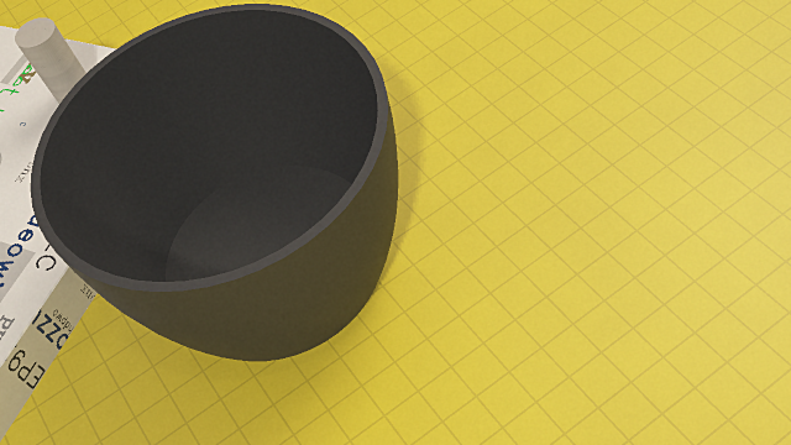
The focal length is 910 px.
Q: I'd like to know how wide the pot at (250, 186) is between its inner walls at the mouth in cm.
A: 9.9 cm
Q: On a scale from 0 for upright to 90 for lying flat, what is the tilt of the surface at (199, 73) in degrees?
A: 7°
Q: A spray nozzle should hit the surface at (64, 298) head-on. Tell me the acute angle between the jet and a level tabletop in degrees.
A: 0°
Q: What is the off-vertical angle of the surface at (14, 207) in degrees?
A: 90°
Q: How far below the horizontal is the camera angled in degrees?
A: 54°
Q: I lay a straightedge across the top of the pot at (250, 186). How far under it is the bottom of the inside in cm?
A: 6.4 cm
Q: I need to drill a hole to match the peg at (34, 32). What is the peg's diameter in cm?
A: 1.5 cm
